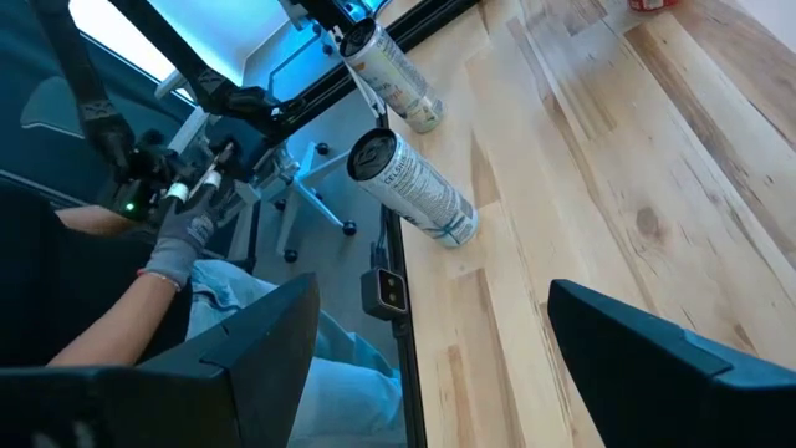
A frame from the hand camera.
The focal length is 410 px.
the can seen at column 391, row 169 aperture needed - 2.1 in
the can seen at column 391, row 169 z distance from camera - 13.6 in
